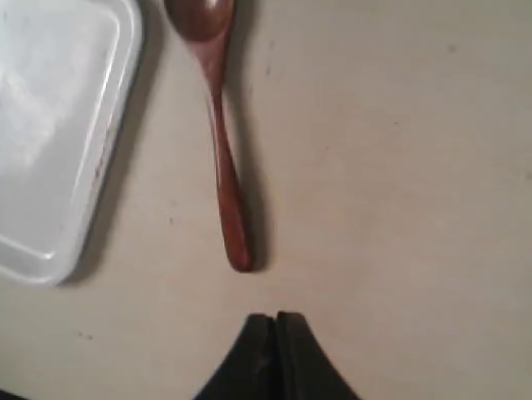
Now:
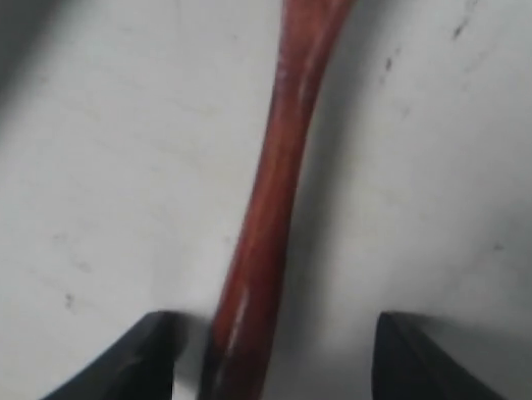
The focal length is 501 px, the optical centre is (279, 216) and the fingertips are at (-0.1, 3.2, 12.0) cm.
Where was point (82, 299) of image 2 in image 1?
[176, 219]
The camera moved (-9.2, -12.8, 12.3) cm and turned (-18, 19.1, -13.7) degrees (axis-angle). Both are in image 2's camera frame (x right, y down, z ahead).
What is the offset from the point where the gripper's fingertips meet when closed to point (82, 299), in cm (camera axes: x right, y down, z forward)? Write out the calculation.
Match in image 1: (176, 219)
Lens distortion: small
Without the rotation = (176, 219) rotated by (18, -19.1, 13.7) degrees = (-8, -9)
Disparity in y = -9 - 299 = -308 px
Pixels from centre = -9 - 216 = -225 px
Depth = (focal length * move down - pixels from centre * move ahead) / disparity = (501 * (-12.8) - (-225) * 12.3) / (-308) = (-6412.8 - (-2767.5)) / (-308) = -3645.3 / (-308) = 11.8 cm
Right of the camera = (x - centre x) * depth / focal length = (82 - 279) * 11.8 / 501 = -4.6 cm
Down from the camera = (y - centre y) * depth / focal length = (299 - 216) * 11.8 / 501 = 2.0 cm
Offset = (right, down, depth) - fingertips = (-4.6, 2.0, 11.8) - (-0.1, 3.2, 12.0) = (-4.5, -1.2, -0.2) cm
Between the fingers? maybe
